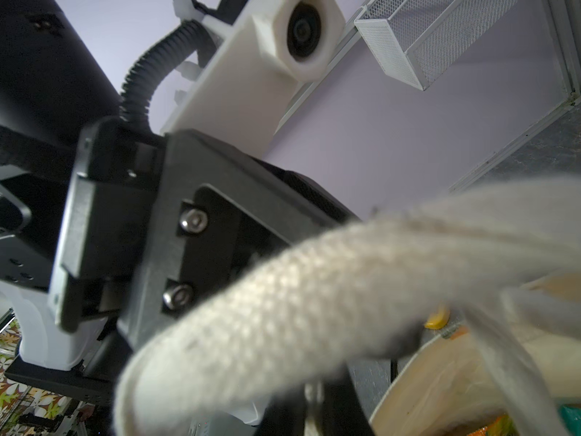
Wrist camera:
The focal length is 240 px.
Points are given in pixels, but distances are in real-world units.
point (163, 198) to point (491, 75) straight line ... 25 inches.
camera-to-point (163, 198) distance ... 3 inches.
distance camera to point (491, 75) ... 18 inches.
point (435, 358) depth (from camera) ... 6 inches.
